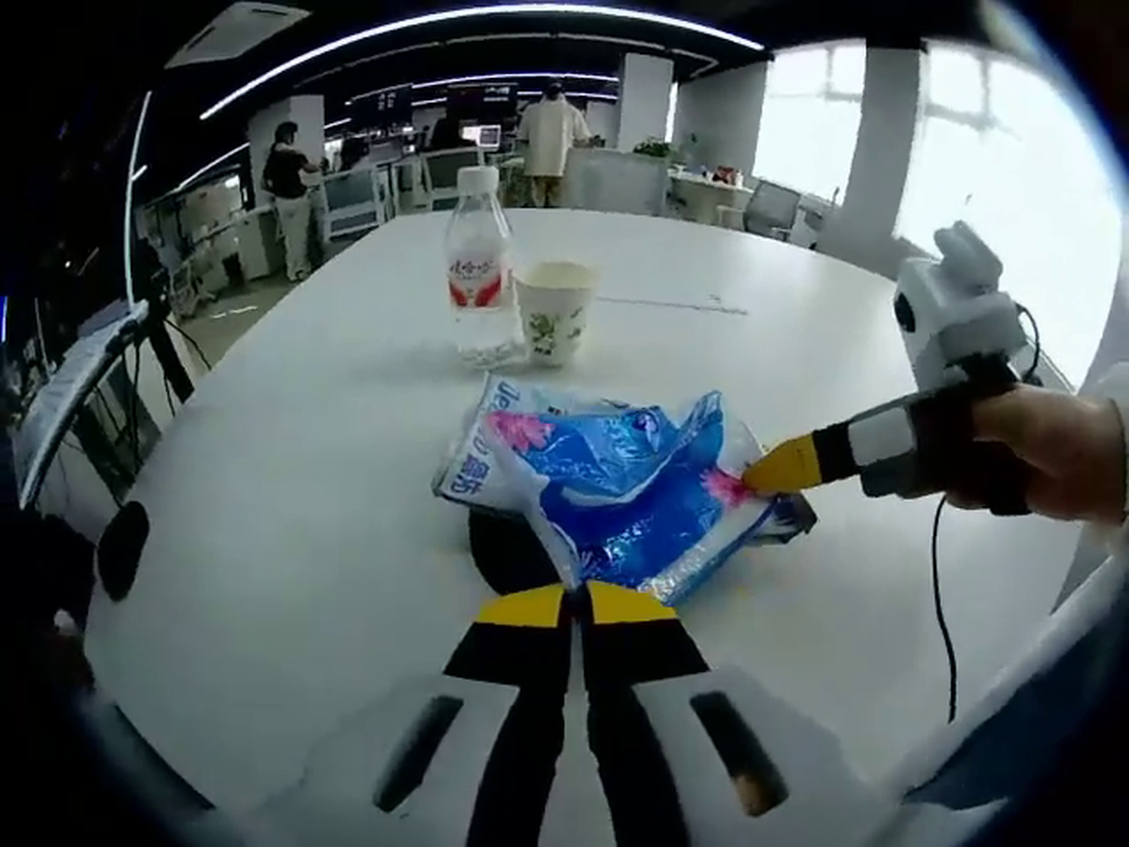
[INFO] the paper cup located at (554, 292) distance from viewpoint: 11 inches.
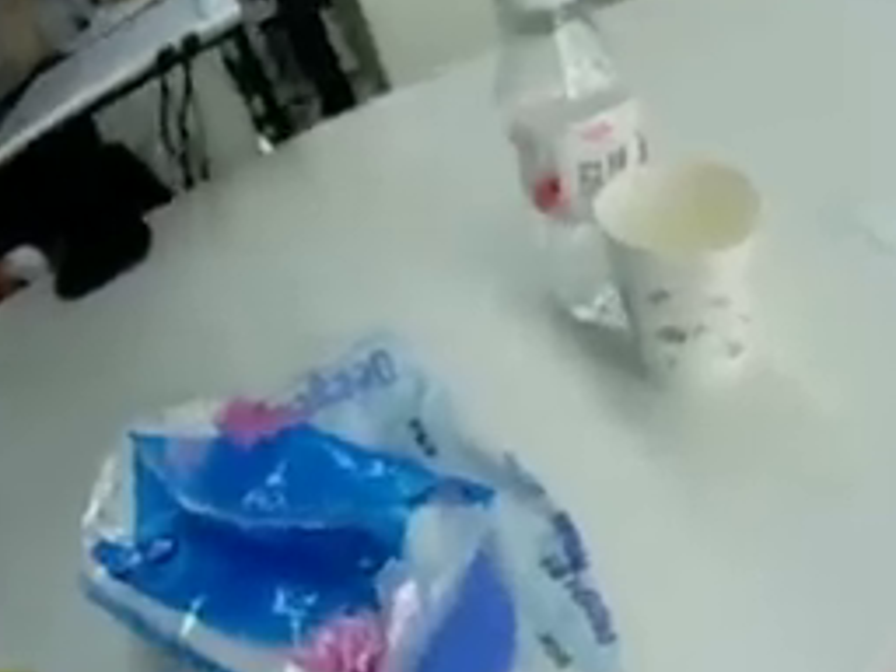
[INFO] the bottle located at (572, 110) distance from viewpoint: 11 inches.
